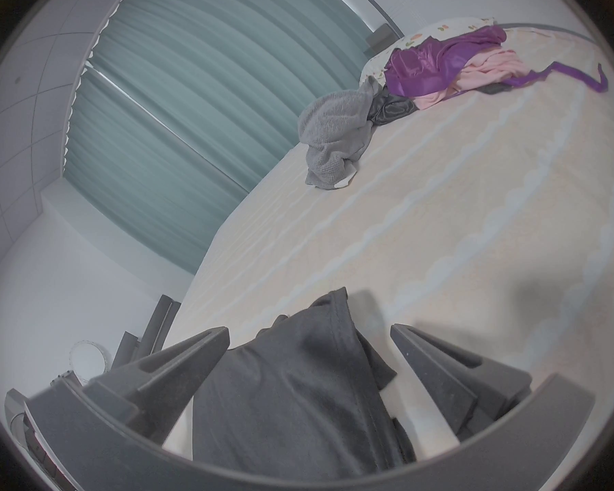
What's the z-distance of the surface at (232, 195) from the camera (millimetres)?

approximately 1562 mm

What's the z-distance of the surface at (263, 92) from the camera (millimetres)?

approximately 1028 mm

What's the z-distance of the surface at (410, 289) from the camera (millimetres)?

approximately 117 mm

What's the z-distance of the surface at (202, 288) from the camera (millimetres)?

approximately 618 mm

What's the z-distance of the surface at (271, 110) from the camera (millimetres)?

approximately 1122 mm

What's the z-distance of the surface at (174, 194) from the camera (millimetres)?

approximately 1491 mm

